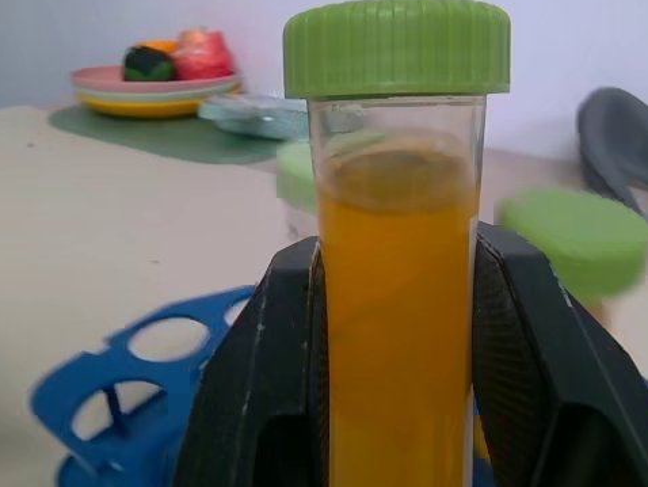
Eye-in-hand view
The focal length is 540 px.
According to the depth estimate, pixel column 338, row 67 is 7.0 cm from the camera.
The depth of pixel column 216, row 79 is 66.4 cm.
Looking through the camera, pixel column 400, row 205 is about 7.5 cm away.
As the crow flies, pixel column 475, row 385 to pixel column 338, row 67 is 5.4 cm.
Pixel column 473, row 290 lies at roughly 8.5 cm from the camera.
